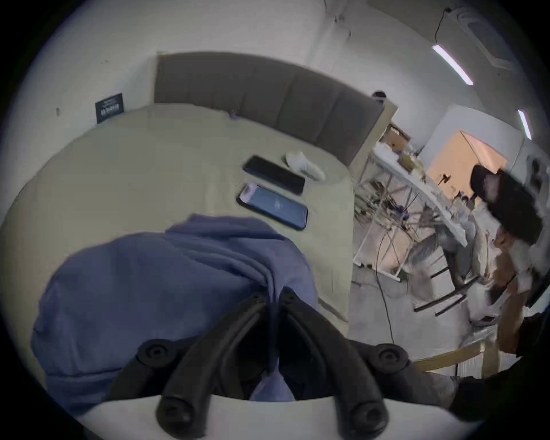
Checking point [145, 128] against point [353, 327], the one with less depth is point [145, 128].
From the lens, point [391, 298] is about 40.2 inches away.
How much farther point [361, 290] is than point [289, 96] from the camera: 21.5 inches.
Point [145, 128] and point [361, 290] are 57.7 inches apart.
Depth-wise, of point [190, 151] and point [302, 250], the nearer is point [302, 250].
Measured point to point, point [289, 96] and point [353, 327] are 50.5 inches apart.
